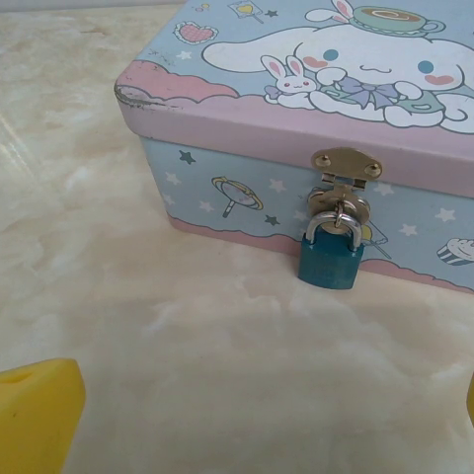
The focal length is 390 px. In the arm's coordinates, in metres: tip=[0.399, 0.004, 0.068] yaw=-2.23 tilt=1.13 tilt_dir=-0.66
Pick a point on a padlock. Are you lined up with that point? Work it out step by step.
Padlock: pixel (330, 256)
Spot straight below the gripper: (273, 435)
Gap right in the picture ≈ 0.022 m
Gap up in the picture ≈ 0.060 m
Picture right, in the arm's axes = (cos(yaw), sin(yaw)) = (cos(-2.23), sin(-2.23)) = (-0.612, -0.790)
Picture up, in the arm's axes = (-sin(yaw), cos(yaw)) = (0.790, -0.612)
Move = gap right × picture right + gap up × picture up = 0.022 × (-0.612, -0.790) + 0.060 × (0.790, -0.612) = (0.034, -0.054) m
New position = tip + move = (0.399, 0.004) + (0.034, -0.054) = (0.433, -0.050) m
Length of the move = √(0.034² + (-0.054)²) = 0.064 m
Lined up (within 0.02 m)? 0.064 ≥ 0.02, so no
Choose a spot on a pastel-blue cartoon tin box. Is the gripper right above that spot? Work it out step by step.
Pastel-blue cartoon tin box: pixel (461, 99)
Spot straight below the gripper: (273, 435)
Gap right in the picture ≈ 0.061 m
Gap up in the picture ≈ 0.086 m
Picture right, in the arm's axes = (cos(yaw), sin(yaw)) = (cos(-2.23), sin(-2.23)) = (-0.612, -0.790)
Picture up, in the arm's axes = (-sin(yaw), cos(yaw)) = (0.790, -0.612)
Move = gap right × picture right + gap up × picture up = 0.061 × (-0.612, -0.790) + 0.086 × (0.790, -0.612) = (0.031, -0.101) m
New position = tip + move = (0.399, 0.004) + (0.031, -0.101) = (0.430, -0.097) m
Length of the move = √(0.031² + (-0.101)²) = 0.106 m
Lined up (within 0.02 m)? 0.106 ≥ 0.02, so no
